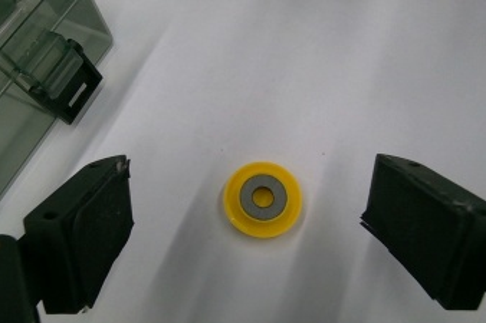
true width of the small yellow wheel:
2.9 cm
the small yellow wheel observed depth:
11.9 cm
